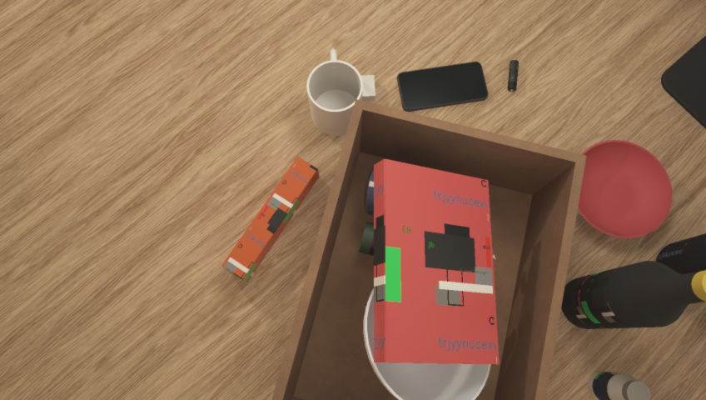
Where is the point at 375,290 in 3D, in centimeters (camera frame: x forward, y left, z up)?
(62.2, -2.6, -10.2)

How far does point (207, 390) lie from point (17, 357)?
280 mm

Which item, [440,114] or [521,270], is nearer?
[521,270]

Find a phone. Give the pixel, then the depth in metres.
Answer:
(442, 86), 0.891 metres

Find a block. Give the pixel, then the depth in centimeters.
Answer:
(368, 87), 87.7 centimeters

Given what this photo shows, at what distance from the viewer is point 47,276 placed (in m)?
0.821

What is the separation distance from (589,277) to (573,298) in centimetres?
3.9

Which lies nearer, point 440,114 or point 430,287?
point 430,287

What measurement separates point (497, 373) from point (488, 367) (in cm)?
13.4

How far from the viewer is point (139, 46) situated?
91.2cm

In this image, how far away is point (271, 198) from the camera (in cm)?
80.7

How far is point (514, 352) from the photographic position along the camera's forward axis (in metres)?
0.745

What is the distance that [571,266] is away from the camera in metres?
0.831

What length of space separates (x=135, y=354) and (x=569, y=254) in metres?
0.609

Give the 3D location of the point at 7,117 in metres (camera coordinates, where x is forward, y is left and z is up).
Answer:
(0.880, 0.551, 0.131)

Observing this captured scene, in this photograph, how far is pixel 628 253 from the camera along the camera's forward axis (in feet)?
2.745

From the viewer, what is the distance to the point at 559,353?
801mm

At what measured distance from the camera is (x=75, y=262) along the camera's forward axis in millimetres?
826

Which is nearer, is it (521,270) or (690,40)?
(521,270)
